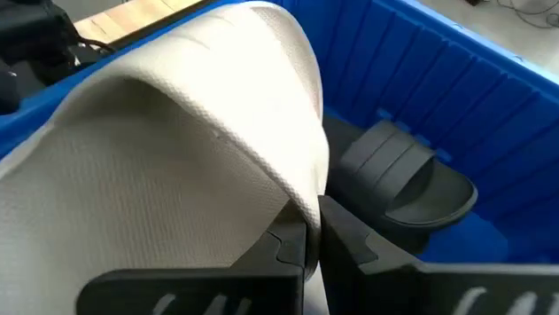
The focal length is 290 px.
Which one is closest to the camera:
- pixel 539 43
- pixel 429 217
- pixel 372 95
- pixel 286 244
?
pixel 286 244

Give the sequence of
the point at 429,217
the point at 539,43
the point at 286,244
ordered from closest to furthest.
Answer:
the point at 286,244, the point at 429,217, the point at 539,43

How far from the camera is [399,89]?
1.147ft

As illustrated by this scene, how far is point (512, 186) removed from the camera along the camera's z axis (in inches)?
12.31

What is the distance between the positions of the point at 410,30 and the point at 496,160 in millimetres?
171

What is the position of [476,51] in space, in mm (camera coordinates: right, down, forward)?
(186, -101, 265)

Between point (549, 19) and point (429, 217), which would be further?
point (549, 19)

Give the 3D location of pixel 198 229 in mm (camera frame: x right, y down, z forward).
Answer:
(-38, 34, 136)

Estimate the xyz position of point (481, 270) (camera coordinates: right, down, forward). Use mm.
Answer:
(25, 14, 35)

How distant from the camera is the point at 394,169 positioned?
0.867ft

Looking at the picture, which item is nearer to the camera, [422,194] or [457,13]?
[422,194]

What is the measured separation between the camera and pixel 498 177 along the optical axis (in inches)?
12.60

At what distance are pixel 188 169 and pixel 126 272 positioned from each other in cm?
10.5

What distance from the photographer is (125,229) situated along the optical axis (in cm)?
13.0

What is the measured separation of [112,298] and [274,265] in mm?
30

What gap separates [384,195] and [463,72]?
6.03 inches

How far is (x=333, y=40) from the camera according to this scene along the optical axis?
384mm

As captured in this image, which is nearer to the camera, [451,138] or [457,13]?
[451,138]

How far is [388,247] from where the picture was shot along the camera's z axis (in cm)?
6.6

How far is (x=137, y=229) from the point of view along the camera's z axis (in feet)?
0.430

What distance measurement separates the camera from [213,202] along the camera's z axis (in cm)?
13.8

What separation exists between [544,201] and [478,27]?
2.404m

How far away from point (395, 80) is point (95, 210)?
334mm
